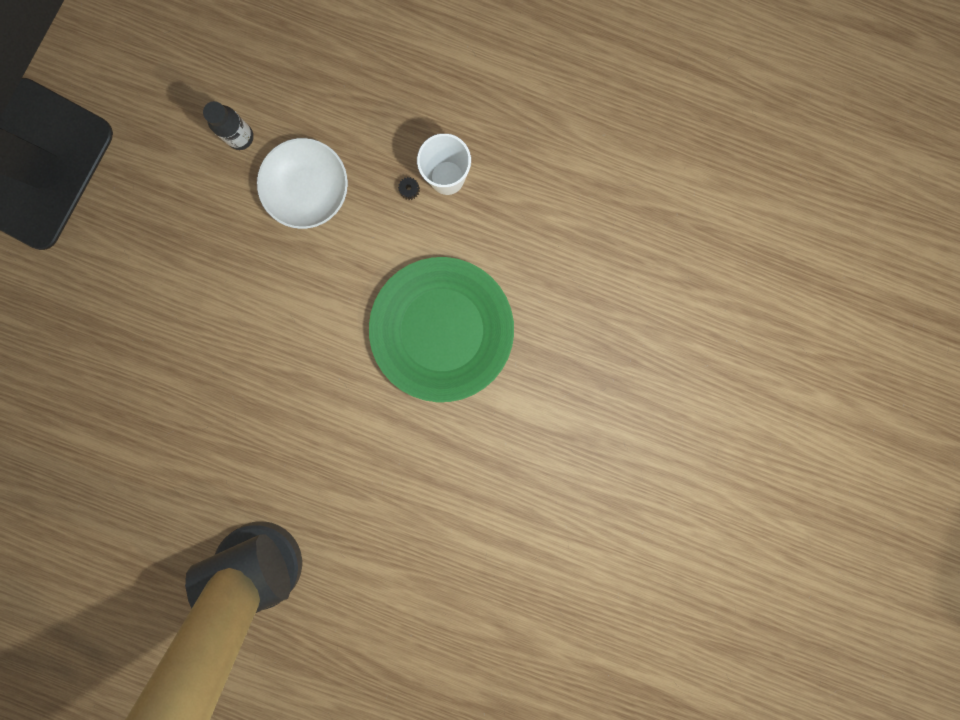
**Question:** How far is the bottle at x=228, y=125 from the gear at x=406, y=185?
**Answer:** About 25.8 centimetres, straight-line.

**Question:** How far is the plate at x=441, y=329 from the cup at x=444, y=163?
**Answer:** About 24.8 centimetres, straight-line.

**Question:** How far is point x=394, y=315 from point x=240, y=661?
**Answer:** About 56.7 centimetres, straight-line.

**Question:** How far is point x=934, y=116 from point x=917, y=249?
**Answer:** About 20.1 centimetres, straight-line.

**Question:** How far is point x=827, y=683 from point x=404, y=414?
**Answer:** About 74.9 centimetres, straight-line.

